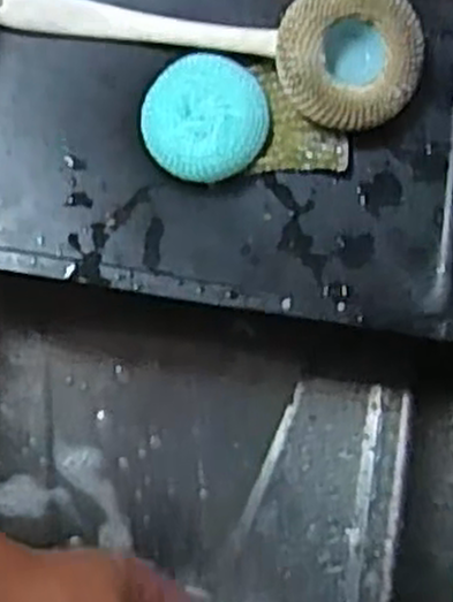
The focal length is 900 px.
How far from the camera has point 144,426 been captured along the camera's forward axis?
0.63 meters

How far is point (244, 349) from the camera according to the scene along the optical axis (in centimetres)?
63.5

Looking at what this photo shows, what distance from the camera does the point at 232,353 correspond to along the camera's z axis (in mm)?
634

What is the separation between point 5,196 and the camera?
0.54 m

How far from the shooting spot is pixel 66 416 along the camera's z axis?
2.052 ft

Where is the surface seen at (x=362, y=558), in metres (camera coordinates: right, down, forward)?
(0.088, 0.167, 0.609)

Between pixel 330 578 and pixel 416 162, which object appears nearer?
pixel 416 162

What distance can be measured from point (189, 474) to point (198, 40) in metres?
0.29

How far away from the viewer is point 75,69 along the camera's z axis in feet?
1.82

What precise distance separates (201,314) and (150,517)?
0.14 metres

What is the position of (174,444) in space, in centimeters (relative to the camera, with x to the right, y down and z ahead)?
(-3.6, 9.7, 62.6)

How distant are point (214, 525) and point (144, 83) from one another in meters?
0.30

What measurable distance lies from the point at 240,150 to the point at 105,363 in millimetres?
188

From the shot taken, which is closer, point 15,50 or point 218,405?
point 15,50

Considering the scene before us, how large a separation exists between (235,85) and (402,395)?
242 millimetres

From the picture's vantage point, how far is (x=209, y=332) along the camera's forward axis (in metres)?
0.64

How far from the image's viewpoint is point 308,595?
0.61 m

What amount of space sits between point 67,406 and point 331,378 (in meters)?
0.18

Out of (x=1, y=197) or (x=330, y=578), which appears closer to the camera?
(x=1, y=197)

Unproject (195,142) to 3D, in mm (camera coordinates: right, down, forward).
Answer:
(-19, -97, 541)

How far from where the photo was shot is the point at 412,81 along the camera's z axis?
1.697ft
